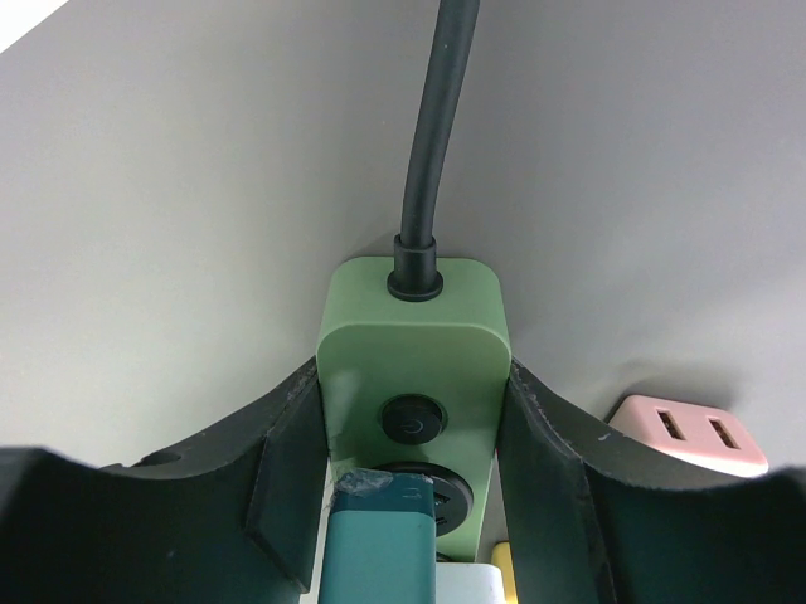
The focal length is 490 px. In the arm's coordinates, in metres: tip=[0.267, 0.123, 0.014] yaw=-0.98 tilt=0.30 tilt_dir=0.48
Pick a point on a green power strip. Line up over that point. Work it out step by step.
Green power strip: pixel (409, 332)
Where the gripper would land: (412, 366)
Error right in the image ~ -0.001 m
Error up in the image ~ 0.031 m
Image right, in the arm's axes = (cos(yaw), sin(yaw)) = (cos(-0.98), sin(-0.98)) = (0.557, -0.830)
Image up, in the arm's axes = (-sin(yaw), cos(yaw)) = (0.830, 0.557)
Move = error right * image right + error up * image up = -0.001 * (0.557, -0.830) + 0.031 * (0.830, 0.557) = (0.025, 0.018) m
New position = tip + move = (0.267, 0.123) + (0.025, 0.018) = (0.292, 0.141) m
Length of the move = sqrt(0.025**2 + 0.018**2) = 0.031 m
Lined up to begin with (within 0.02 m)? 0.031 >= 0.02, so no
